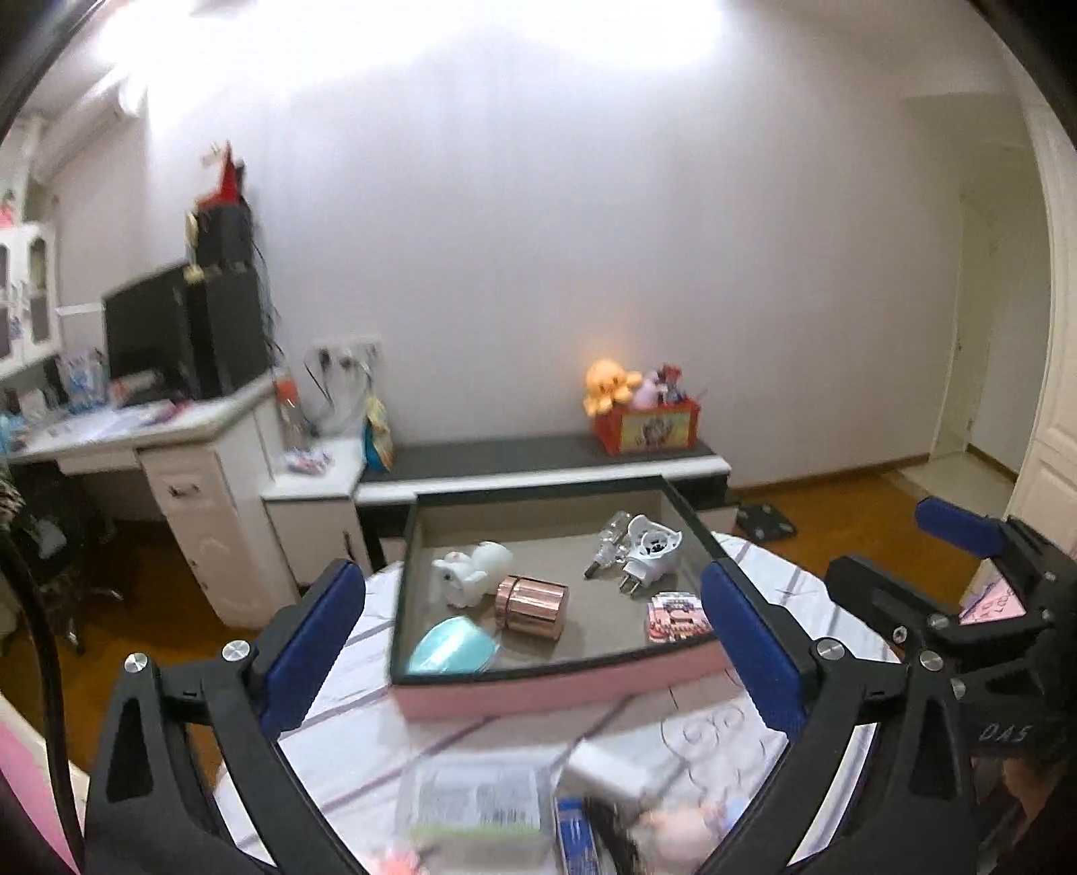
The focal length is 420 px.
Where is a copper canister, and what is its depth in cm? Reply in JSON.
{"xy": [532, 604], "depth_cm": 29.7}
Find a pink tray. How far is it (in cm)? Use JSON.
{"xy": [559, 694], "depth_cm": 24.0}
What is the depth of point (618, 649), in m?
0.295
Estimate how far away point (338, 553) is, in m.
1.122
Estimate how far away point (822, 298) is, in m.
1.409
